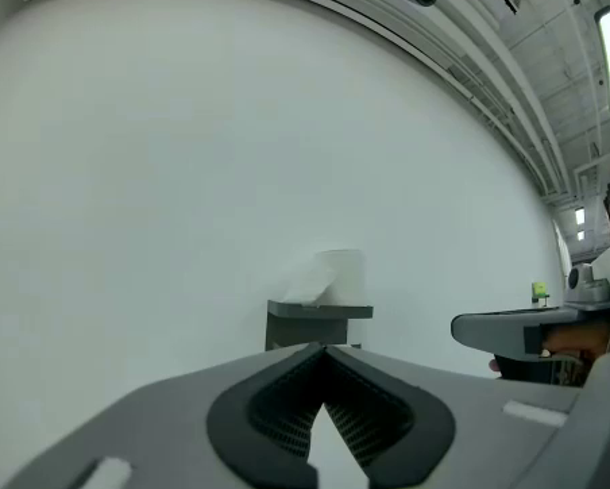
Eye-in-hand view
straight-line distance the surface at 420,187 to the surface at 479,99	1943 millimetres.
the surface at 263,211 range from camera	409 millimetres.
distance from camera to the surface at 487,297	620 millimetres.
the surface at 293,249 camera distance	409 millimetres.
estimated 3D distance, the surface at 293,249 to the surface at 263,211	97 millimetres.
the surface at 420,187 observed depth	616 millimetres.
